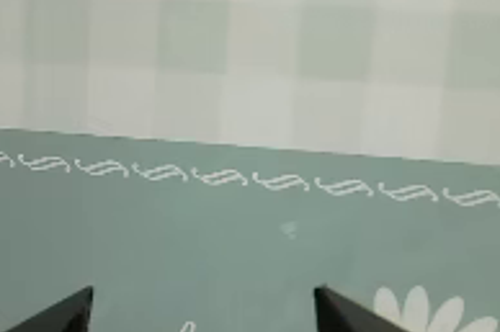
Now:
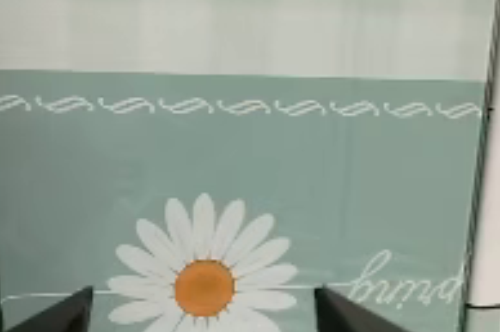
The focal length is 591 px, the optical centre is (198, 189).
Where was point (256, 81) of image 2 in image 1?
[493, 170]
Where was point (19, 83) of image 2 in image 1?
[238, 155]
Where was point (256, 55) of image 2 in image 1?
[497, 142]
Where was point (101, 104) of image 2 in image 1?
[317, 181]
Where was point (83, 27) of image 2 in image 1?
[309, 102]
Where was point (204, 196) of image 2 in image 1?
[418, 290]
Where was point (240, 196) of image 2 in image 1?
[460, 295]
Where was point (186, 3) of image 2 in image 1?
[422, 83]
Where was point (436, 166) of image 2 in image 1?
out of view
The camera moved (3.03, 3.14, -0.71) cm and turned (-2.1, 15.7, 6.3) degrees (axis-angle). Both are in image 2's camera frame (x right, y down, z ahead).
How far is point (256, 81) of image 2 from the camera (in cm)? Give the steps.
In image 1: (493, 170)
Lens distortion: small
Without the rotation = (493, 170) rotated by (2.1, -15.7, -6.3) degrees = (307, 130)
Disparity in x = 307 - 256 = 51 px
Pixels from centre = 307 - 198 = 109 px
Depth = (focal length × move right - pixels from centre × move ahead) / disparity = (591 × 3.03 - 109 × (-0.71)) / 51 = (1790.73 - (-77.39)) / 51 = 1868.12 / 51 = 36.6 cm
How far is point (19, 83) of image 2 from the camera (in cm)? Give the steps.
In image 1: (238, 155)
Lens distortion: small
Without the rotation = (238, 155) rotated by (2.1, -15.7, -6.3) degrees = (69, 137)
Disparity in y = 137 - 83 = 54 px
Pixels from centre = 137 - 189 = -52 px
Depth = (focal length × move down - pixels from centre × move ahead) / disparity = (591 × 3.14 - (-52) × (-0.71)) / 54 = (1855.74 - 36.92) / 54 = 1818.82 / 54 = 33.7 cm
